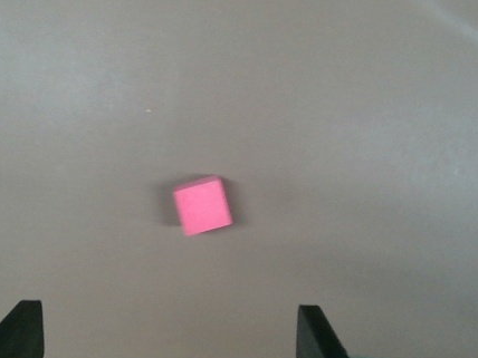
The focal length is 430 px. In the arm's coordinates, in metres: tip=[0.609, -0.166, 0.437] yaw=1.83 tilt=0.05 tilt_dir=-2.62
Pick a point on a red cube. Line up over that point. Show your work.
Red cube: pixel (202, 206)
Going straight down, the gripper lands at: (194, 203)
Gap right in the image ≈ 0.010 m
Gap up in the image ≈ -0.004 m
Image right, in the arm's axes = (cos(yaw), sin(yaw)) = (cos(1.83), sin(1.83)) = (-0.256, 0.967)
Image up, in the arm's axes = (-sin(yaw), cos(yaw)) = (-0.967, -0.256)
Move = gap right × image right + gap up × image up = 0.010 × (-0.256, 0.967) + (-0.004) × (-0.967, -0.256) = (0.001, 0.011) m
Goal = tip + move = (0.609, -0.166) + (0.001, 0.011) = (0.610, -0.155) m
Length of the move = √(0.001² + 0.011²) = 0.011 m
Lined up before the move (within 0.02 m)? 0.011 < 0.02, so yes
